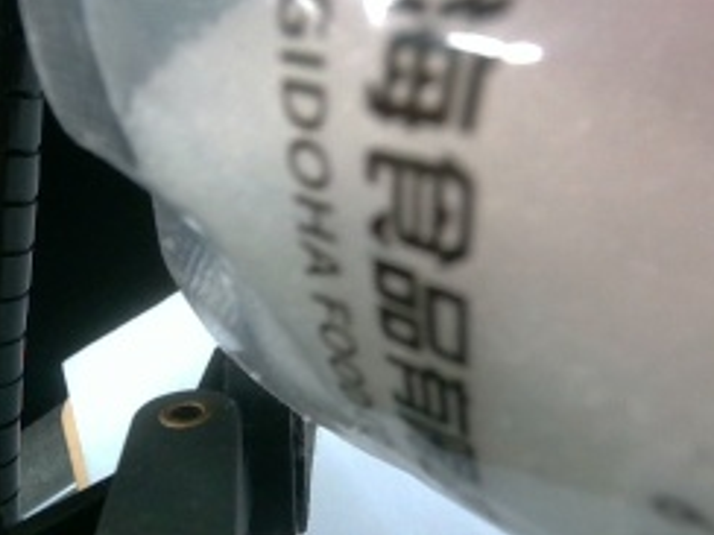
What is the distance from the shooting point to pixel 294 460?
0.296 ft

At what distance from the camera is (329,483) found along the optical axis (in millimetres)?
247

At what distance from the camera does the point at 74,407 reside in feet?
1.119

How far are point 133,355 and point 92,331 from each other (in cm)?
4.4

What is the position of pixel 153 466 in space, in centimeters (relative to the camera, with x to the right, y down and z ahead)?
(-2.3, 2.3, 7.2)

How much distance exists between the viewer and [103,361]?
350mm

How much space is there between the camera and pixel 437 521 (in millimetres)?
220

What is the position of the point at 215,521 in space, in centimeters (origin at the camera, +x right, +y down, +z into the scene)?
(-1.5, 2.6, 6.5)

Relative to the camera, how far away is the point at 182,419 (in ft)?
0.274

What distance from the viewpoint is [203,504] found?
6.7 centimetres

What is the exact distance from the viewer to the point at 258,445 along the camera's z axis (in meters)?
0.090
